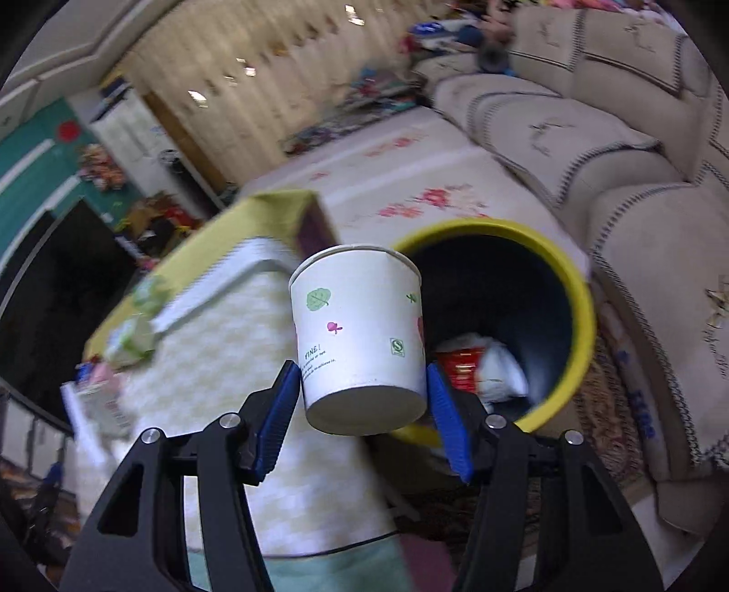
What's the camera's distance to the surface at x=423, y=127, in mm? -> 1585 mm
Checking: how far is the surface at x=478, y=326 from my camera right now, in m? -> 0.368 m
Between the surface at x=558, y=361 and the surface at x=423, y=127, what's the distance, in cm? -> 184.1 cm
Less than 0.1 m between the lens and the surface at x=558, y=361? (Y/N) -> N
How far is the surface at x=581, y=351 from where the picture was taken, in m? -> 0.163 m
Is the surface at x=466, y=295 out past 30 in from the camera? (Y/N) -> N
